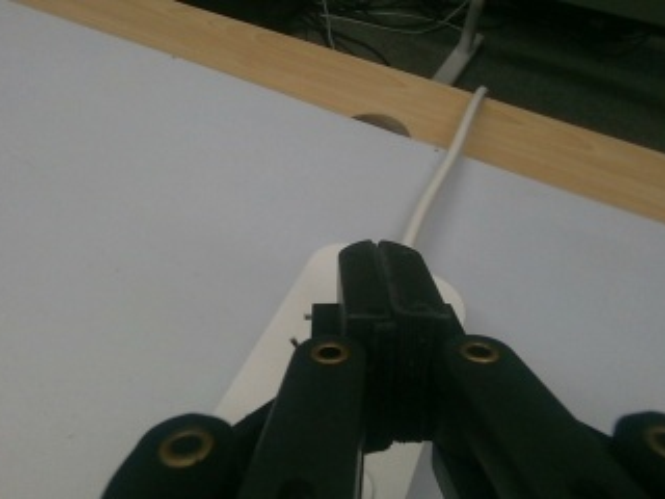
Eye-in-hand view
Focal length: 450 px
Q1. Depth estimate for the point at (x=77, y=377), please. A rough figure will do. Spell it out.
A1. nineteen centimetres

Q2. Compute the depth of the point at (x=281, y=186) in camera coordinates. A rough figure will do. Spell it out.
A2. twenty-six centimetres

Q3. So is the point at (x=584, y=119) further from the camera than 90 centimetres, would you say? (Y/N)
A3. Y

Q4. How long would a straight line from the point at (x=63, y=136) to the point at (x=584, y=119) be? A rough figure will do. Spell it out.
A4. one hundred sixty centimetres

Q5. The point at (x=63, y=136) — depth? A rough figure will do. Spell it out.
A5. twenty-seven centimetres

Q6. Give me the depth of the point at (x=13, y=452). A rough figure will do. Spell it out.
A6. seventeen centimetres

Q7. Please report the distance between the lens and the point at (x=71, y=65). A rough figure will do. Spell it out.
A7. thirty-one centimetres

